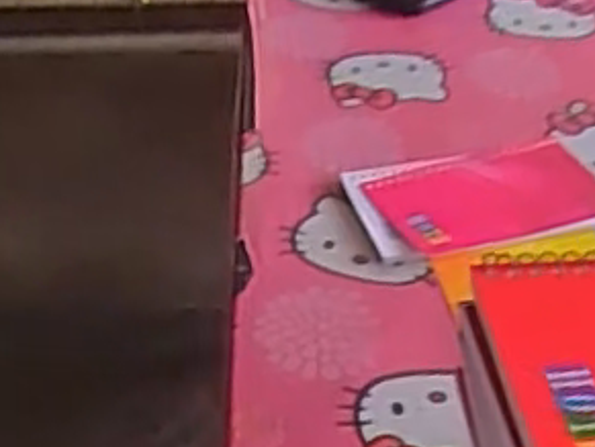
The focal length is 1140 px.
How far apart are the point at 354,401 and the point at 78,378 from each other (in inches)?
51.40

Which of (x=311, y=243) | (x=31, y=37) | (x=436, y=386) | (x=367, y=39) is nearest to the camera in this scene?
(x=436, y=386)

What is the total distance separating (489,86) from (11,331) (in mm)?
1212

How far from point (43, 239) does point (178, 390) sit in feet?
1.24

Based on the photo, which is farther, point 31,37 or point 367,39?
point 31,37

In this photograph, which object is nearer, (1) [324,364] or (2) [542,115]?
(1) [324,364]

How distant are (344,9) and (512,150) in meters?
0.23

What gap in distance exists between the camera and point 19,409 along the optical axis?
1.74m

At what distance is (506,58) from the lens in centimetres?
80.5

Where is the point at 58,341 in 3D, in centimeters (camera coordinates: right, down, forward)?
(-38.3, 19.0, 180.6)

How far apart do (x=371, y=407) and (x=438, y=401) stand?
33mm

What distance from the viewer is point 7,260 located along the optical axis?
1.81 metres

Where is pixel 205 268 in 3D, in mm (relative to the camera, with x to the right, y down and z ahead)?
(-148, 72, 1828)

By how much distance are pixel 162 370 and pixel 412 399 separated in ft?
4.39

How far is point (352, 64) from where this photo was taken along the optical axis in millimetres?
775

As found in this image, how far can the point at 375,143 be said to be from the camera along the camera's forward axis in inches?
27.41

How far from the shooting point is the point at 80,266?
180.9 cm

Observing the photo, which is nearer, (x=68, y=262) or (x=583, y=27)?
(x=583, y=27)

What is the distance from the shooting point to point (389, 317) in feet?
1.89

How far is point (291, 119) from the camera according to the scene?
728mm

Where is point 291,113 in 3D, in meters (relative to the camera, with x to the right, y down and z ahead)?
(-0.004, -0.071, 0.733)

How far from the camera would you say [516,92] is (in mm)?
756

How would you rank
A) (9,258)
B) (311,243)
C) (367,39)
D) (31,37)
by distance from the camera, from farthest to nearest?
1. (9,258)
2. (31,37)
3. (367,39)
4. (311,243)
